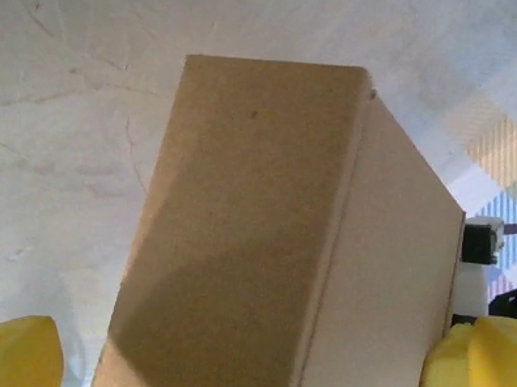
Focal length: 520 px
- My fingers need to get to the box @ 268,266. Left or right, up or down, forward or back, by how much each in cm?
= right 0.1, up 1.6, forward 0.2
